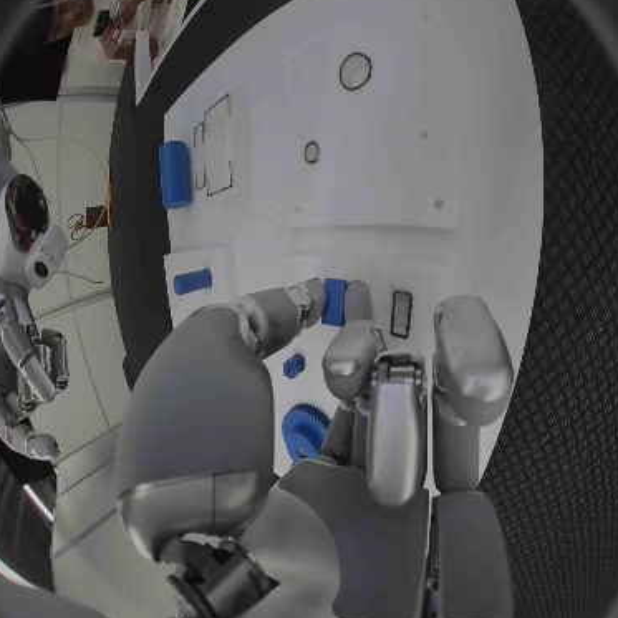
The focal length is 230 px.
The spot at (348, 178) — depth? around 122 millimeters
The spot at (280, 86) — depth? around 137 millimeters
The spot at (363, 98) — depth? around 107 millimeters
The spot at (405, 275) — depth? around 115 millimeters
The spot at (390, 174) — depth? around 109 millimeters
